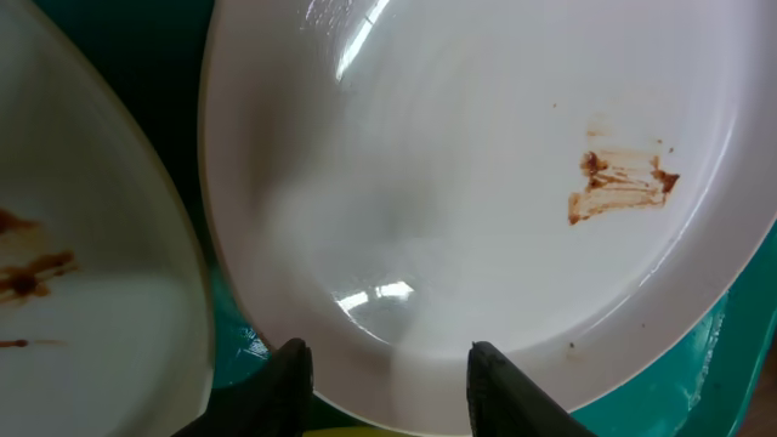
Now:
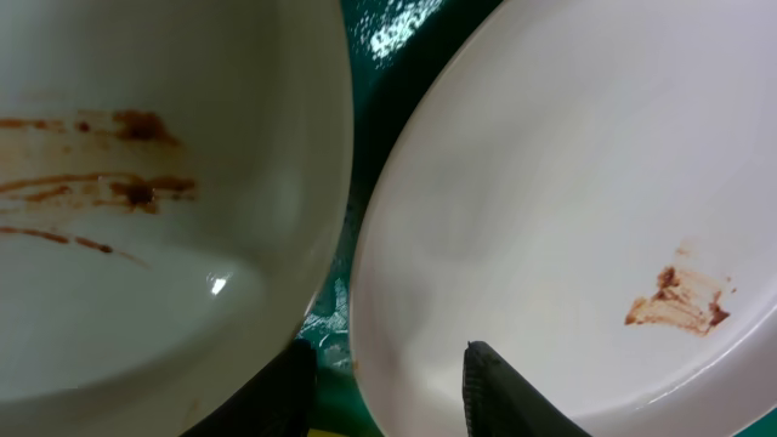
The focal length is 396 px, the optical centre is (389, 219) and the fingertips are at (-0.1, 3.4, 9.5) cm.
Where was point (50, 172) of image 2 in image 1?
out of view
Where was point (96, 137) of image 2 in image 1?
out of view
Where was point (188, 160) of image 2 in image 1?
[53, 235]
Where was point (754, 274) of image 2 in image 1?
[687, 124]
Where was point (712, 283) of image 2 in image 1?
[643, 152]
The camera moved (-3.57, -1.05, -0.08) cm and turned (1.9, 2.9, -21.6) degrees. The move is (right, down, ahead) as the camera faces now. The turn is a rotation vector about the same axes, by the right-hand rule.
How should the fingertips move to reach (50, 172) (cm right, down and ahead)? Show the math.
Same point in image 1: out of view, so can't triangulate
Depth ≈ 8.6 cm
Right of the camera = (x - centre x) * depth / focal length = (50 - 389) * 8.6 / 396 = -7.4 cm
Down from the camera = (y - centre y) * depth / focal length = (172 - 219) * 8.6 / 396 = -1.0 cm
Offset = (right, down, depth) - fingertips = (-7.4, -1.0, 8.6) - (-0.1, 3.4, 9.5) = (-7.3, -4.4, -0.9) cm
Is that point where the fingertips would close? no
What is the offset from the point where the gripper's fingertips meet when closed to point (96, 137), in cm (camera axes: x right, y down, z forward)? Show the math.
Same point in image 1: out of view, so can't triangulate
Depth ≈ 8.5 cm
Right of the camera = (x - centre x) * depth / focal length = (96 - 389) * 8.5 / 396 = -6.3 cm
Down from the camera = (y - centre y) * depth / focal length = (137 - 219) * 8.5 / 396 = -1.8 cm
Offset = (right, down, depth) - fingertips = (-6.3, -1.8, 8.5) - (-0.1, 3.4, 9.5) = (-6.2, -5.2, -1.0) cm
Is that point where the fingertips would close? no
